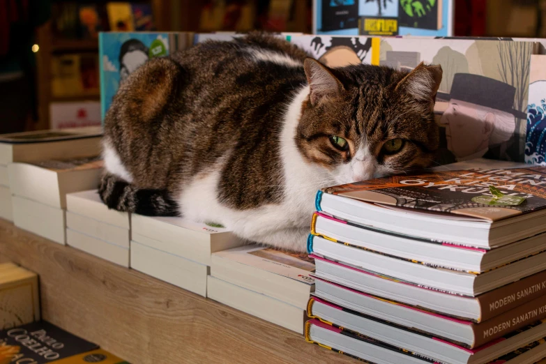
- camera range to the cat lying down: 108.9 cm.
- the white book at (x=184, y=236) camera depth: 102.9 cm.
- camera-to-pixel (x=372, y=128) distance: 93.1 cm.
- pixel (x=332, y=273) observed depth: 86.9 cm.
- pixel (x=431, y=272) depth from viewpoint: 80.3 cm.
- pixel (x=411, y=249) observed depth: 81.2 cm.
- direct distance the white book at (x=184, y=236)–the cat lying down at (x=259, y=134): 15.8 cm.
